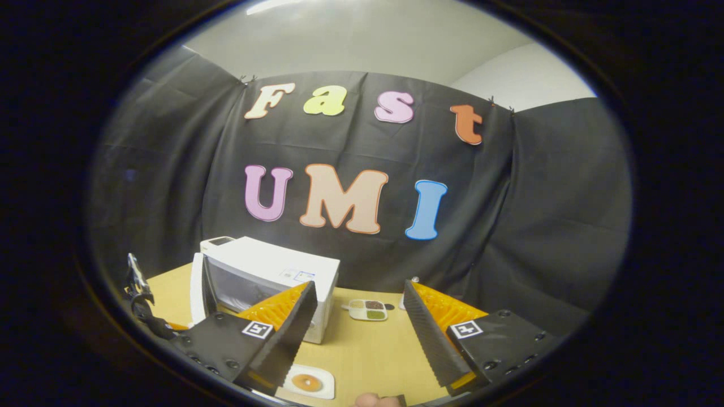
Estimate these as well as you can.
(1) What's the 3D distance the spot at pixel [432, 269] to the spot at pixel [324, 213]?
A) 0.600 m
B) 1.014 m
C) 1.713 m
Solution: A) 0.600 m
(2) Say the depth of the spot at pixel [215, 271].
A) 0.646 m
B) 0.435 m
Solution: B) 0.435 m
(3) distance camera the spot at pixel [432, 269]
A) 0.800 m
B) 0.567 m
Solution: A) 0.800 m
